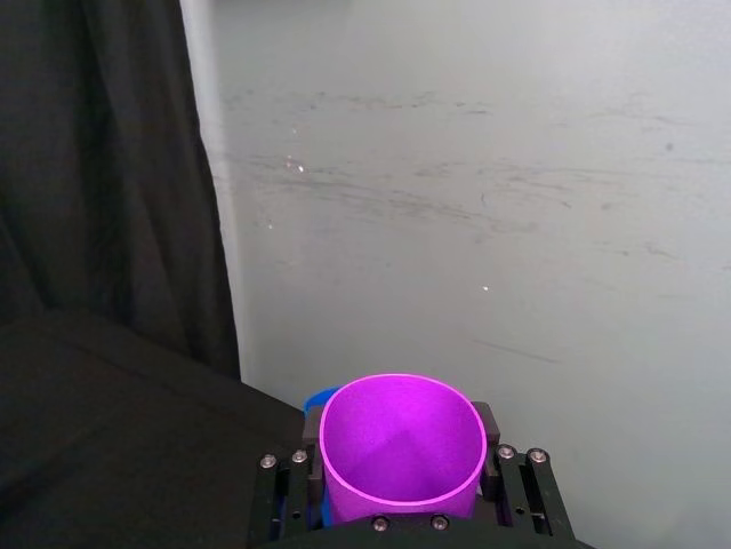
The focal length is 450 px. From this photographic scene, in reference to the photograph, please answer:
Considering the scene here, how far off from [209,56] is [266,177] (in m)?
0.216

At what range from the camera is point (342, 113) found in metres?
0.657

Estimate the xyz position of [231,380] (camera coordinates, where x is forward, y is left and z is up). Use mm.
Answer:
(533, 158, -125)

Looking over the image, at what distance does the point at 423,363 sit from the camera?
0.757m

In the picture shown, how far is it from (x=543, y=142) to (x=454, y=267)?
20.8 cm

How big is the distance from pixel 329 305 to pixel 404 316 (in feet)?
0.516

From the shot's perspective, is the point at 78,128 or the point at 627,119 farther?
the point at 78,128

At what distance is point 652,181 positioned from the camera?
1.575ft

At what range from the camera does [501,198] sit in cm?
57.6

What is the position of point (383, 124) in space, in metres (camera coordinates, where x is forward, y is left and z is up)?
(0.628, -0.026, 0.211)

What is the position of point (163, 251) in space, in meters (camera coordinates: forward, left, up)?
(0.812, 0.364, 0.044)

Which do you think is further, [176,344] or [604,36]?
[176,344]

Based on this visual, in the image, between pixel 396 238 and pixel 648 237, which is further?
pixel 396 238

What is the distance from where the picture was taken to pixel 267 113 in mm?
731

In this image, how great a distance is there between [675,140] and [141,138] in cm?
73.6

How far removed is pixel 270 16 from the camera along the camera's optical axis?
2.168 feet

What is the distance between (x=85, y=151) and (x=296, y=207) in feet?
1.082

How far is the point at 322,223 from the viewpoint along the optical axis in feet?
2.485

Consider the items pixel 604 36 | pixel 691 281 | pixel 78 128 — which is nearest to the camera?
pixel 604 36

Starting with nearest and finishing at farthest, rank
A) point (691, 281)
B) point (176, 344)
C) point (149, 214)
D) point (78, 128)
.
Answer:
point (691, 281) < point (78, 128) < point (149, 214) < point (176, 344)

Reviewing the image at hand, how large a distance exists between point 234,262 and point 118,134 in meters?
0.312

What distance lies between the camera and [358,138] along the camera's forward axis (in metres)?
0.659

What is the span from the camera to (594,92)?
0.479 metres
